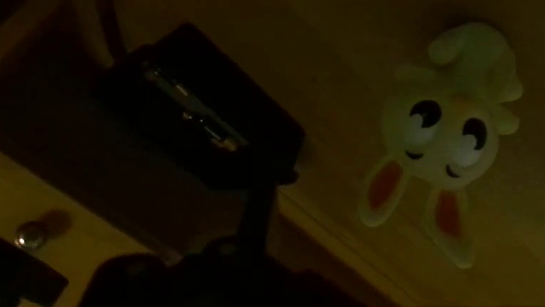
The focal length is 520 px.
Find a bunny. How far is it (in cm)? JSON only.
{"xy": [450, 120], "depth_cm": 23.7}
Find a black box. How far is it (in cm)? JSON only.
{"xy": [206, 105], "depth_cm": 42.2}
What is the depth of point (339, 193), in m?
0.570
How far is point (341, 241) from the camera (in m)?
0.668
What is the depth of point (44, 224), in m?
0.385
